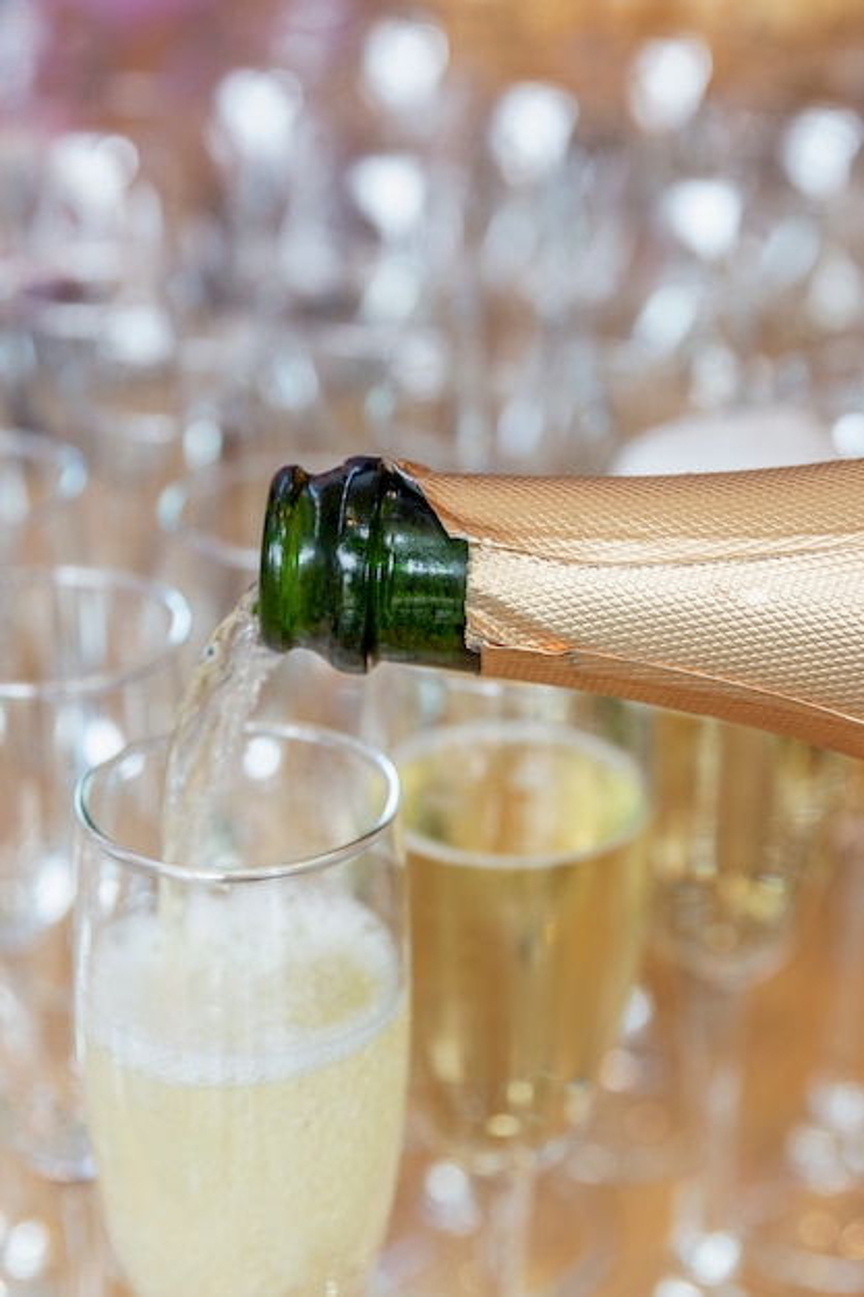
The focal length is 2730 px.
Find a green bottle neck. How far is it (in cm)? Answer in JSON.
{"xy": [361, 570], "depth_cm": 44.3}
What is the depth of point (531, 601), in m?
0.441
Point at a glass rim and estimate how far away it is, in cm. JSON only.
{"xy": [253, 871], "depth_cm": 44.7}
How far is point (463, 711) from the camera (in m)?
0.544
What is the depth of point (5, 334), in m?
0.788
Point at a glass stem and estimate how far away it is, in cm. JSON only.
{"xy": [711, 1126], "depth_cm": 61.3}
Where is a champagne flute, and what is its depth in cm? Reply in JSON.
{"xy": [726, 943], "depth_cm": 58.2}
